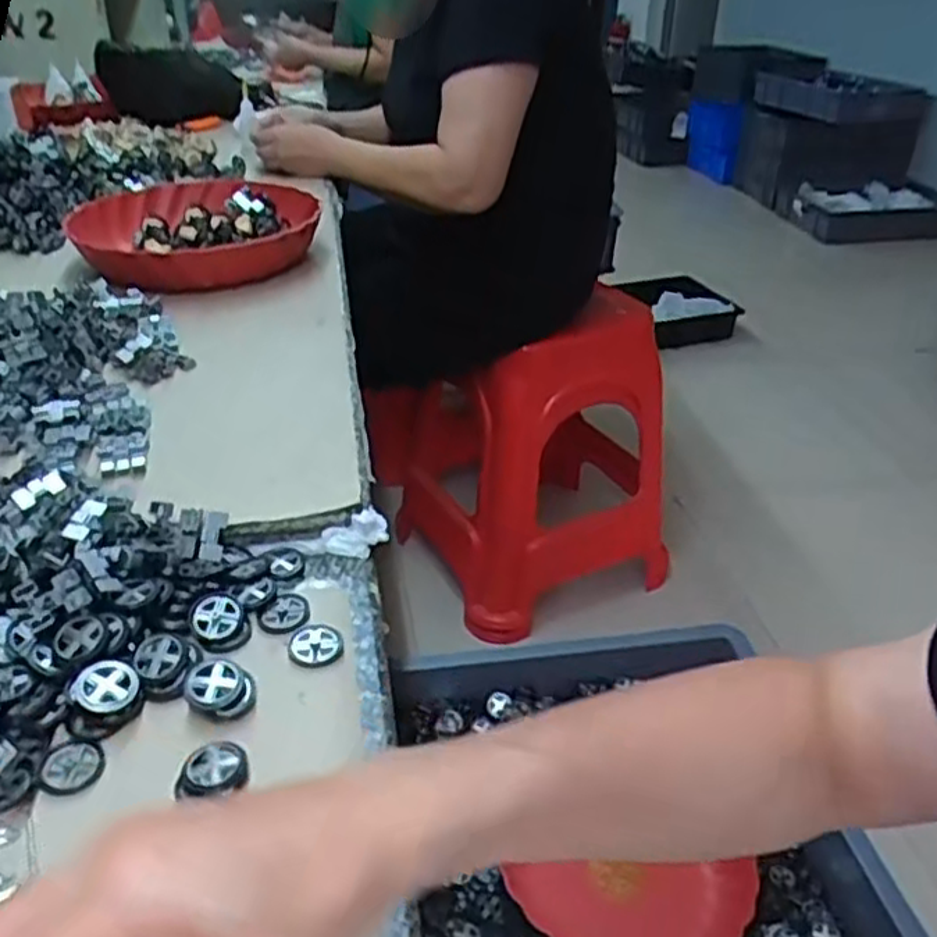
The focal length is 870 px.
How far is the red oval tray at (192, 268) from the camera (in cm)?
87.1
